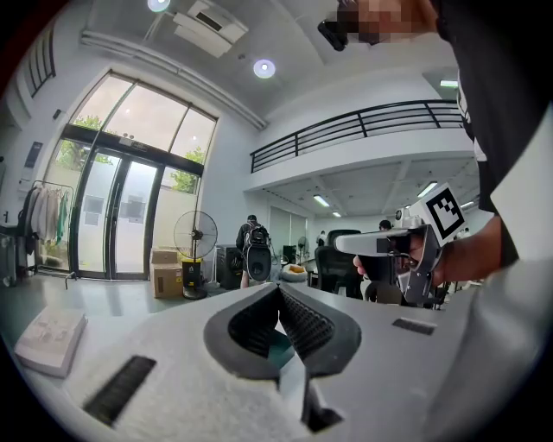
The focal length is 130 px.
**Question:** What is the depth separation between the surface at <314, 158> and the surface at <346, 181>, the farther of the two? Answer in a sentence.
**Answer:** Depth-wise, the surface at <346, 181> exceeds the surface at <314, 158> by 0.74 m.

**Question:** Depth-wise, how much farther is the surface at <260, 149> than the surface at <308, 143>? Answer in a sentence.
**Answer:** The difference in camera distance, the surface at <260, 149> minus the surface at <308, 143>, is 0.87 m.

**Question:** Between the surface at <355, 197> and the surface at <230, 217>, which is at greater depth? Answer in a sentence.
**Answer:** As for the surface at <355, 197> and the surface at <230, 217>, the farther away is the surface at <355, 197>.

**Question:** Depth to the surface at <218, 173>, please. Answer in a sentence.
**Answer:** Looking through the camera, the surface at <218, 173> is about 3.13 m away.

**Question:** Straight-line distance, the surface at <346, 181> to the surface at <355, 197>? Answer in a sentence.
**Answer:** The Euclidean distance from the surface at <346, 181> to the surface at <355, 197> measures 1.38 m.

**Question:** Find the real distance, not the image one, between the surface at <218, 173> and the surface at <260, 149>. Answer in a sentence.
**Answer:** A string stretched from the surface at <218, 173> to the surface at <260, 149> would measure 1.56 m.

**Question:** Could you work out the distance between the surface at <314, 158> and the surface at <308, 143>? Answer in a sentence.
**Answer:** The surface at <314, 158> and the surface at <308, 143> are 0.66 m apart.

